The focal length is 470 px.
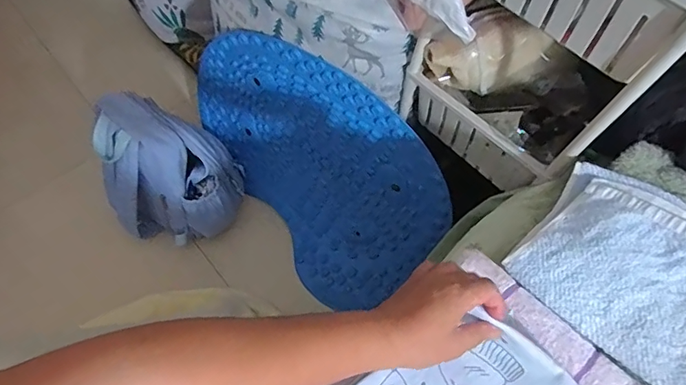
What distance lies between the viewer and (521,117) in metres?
0.651

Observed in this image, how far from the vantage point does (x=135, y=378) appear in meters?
0.254

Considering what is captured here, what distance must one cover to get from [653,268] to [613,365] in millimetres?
107

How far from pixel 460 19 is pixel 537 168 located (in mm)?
219

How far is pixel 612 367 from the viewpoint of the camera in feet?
1.498

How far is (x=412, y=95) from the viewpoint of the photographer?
0.761 metres

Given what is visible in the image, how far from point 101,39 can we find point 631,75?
60.94 inches

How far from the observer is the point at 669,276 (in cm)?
48.3

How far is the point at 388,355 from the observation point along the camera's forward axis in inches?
14.64

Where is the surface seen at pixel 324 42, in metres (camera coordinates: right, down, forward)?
(-0.029, -0.229, 0.725)

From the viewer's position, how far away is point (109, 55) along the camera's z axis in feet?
5.097

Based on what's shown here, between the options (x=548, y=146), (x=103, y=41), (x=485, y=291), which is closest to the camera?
(x=485, y=291)

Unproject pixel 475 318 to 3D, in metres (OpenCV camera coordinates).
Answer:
(0.116, 0.112, 0.420)

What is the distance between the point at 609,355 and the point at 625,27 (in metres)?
0.313

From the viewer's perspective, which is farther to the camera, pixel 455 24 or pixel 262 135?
pixel 262 135

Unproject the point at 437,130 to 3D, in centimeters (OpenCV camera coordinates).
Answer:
(15.6, -10.2, 79.7)

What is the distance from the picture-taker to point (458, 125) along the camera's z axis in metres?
0.743

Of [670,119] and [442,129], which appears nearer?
[670,119]

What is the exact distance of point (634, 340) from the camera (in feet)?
1.506

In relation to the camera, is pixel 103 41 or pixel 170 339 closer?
pixel 170 339

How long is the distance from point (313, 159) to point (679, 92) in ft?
1.986

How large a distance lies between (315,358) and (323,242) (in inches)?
26.63

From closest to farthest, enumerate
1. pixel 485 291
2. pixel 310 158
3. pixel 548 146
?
pixel 485 291 → pixel 548 146 → pixel 310 158
